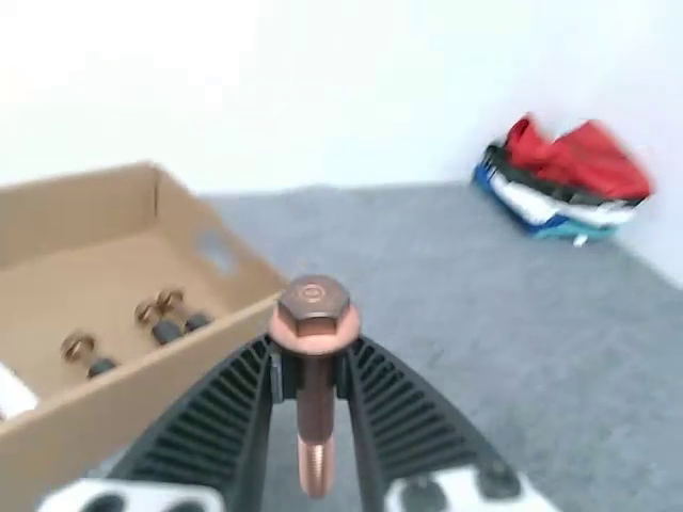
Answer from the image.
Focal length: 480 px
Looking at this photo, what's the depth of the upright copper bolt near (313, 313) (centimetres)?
11.5 centimetres
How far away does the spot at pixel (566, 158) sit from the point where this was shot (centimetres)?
63.7 centimetres
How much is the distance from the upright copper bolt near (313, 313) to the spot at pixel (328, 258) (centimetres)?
36.5 centimetres
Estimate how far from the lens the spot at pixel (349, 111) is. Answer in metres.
0.534 metres
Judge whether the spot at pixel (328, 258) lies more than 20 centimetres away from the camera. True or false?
true
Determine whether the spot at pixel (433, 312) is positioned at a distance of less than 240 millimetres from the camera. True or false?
false
